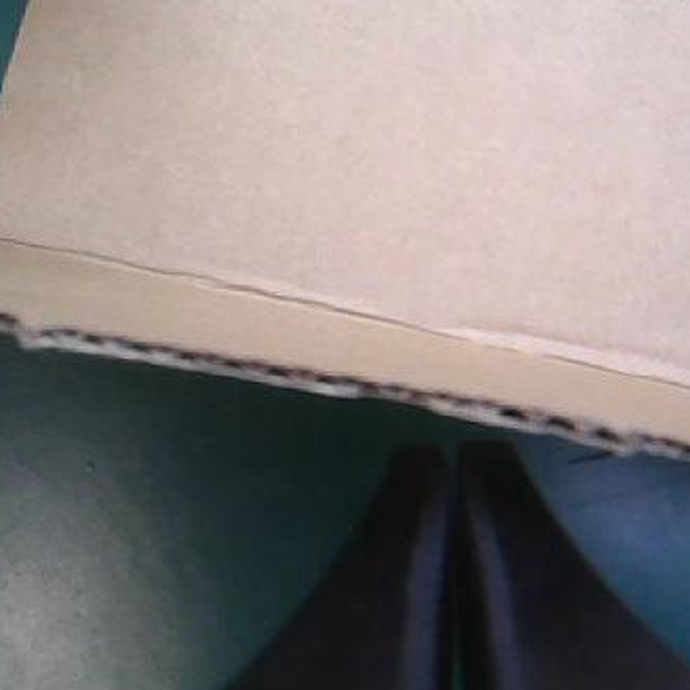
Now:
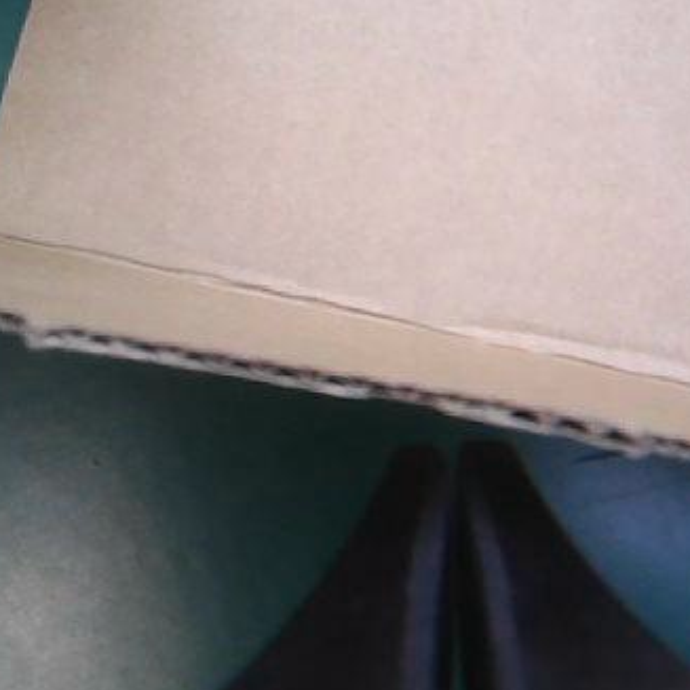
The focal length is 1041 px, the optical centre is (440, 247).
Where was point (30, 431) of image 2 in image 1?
[26, 433]
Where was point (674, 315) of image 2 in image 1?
[667, 316]
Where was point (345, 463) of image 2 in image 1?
[339, 464]
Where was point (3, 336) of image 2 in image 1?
out of view
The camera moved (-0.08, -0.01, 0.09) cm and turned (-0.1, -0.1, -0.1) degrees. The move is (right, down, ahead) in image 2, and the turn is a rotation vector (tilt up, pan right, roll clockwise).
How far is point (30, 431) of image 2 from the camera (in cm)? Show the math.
Match in image 1: (26, 433)
Lens distortion: small
Without the rotation = (26, 433) rotated by (0.1, 0.1, 0.1) degrees = (28, 430)
Parallax in x = 28 − 30 = -2 px, too small to triangulate
Depth by eye ≈ 19.5 cm
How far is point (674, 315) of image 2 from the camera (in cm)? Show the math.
Match in image 1: (667, 316)
Lens distortion: small
Without the rotation = (667, 316) rotated by (0.1, 0.1, 0.1) degrees = (669, 315)
Parallax in x = 669 − 674 = -5 px, too small to triangulate
Depth by eye ≈ 19.7 cm
